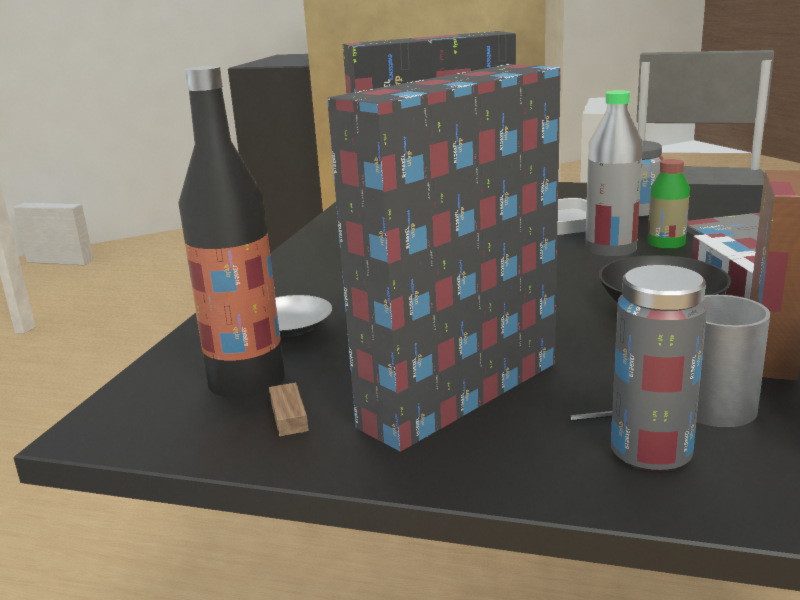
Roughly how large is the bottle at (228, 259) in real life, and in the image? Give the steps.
True size ≈ 30.4 cm
Edge pixels: (201, 66), (248, 396)
Size in pixels = √((248 − 201)² + (396 − 66)²) = 333 px
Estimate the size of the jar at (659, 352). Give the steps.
True size ≈ 15.7 cm
Edge pixels: (653, 471), (664, 265)
Size in pixels = √((664 − 653)² + (471 − 265)²) = 206 px
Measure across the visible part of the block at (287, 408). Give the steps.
True size ≈ 2.6 cm
Edge pixels: (274, 412), (303, 405)
Size in pixels = √((303 − 274)² + (412 − 405)²) = 30 px
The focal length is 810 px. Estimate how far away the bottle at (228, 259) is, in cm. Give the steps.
Depth = focal length × true size ÷ size in pixels = 810 × 30.4 ÷ 333 = 73.9 cm
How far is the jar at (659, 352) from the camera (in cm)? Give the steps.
Depth = focal length × true size ÷ size in pixels = 810 × 15.7 ÷ 206 = 61.7 cm
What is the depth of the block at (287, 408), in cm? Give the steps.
Depth = focal length × true size ÷ size in pixels = 810 × 2.6 ÷ 30 = 70.2 cm
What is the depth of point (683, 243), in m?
1.107
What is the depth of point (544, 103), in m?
0.695
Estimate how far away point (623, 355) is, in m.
0.608
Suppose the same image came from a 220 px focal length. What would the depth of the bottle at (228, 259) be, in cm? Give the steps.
Depth = focal length × true size ÷ size in pixels = 220 × 30.4 ÷ 333 = 20.1 cm
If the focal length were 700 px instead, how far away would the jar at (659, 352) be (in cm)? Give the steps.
Depth = focal length × true size ÷ size in pixels = 700 × 15.7 ÷ 206 = 53.3 cm
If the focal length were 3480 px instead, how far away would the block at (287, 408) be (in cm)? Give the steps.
Depth = focal length × true size ÷ size in pixels = 3480 × 2.6 ÷ 30 = 301.6 cm
